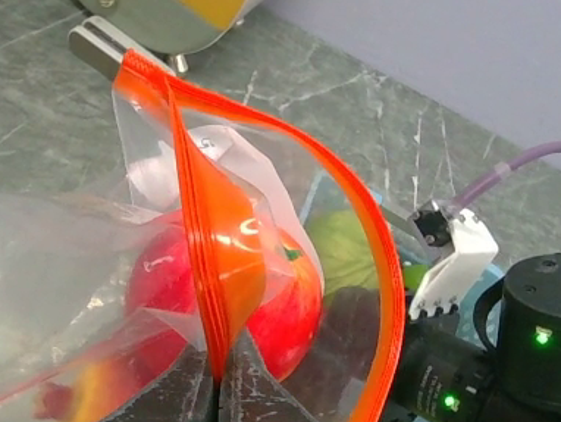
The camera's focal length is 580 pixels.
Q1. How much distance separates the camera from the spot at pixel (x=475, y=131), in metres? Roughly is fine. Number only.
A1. 0.81

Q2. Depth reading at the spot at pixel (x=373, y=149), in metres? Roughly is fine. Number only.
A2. 0.69

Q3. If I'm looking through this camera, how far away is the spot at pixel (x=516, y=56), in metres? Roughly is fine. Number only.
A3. 0.74

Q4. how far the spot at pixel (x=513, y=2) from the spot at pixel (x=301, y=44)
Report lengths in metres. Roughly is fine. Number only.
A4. 0.24

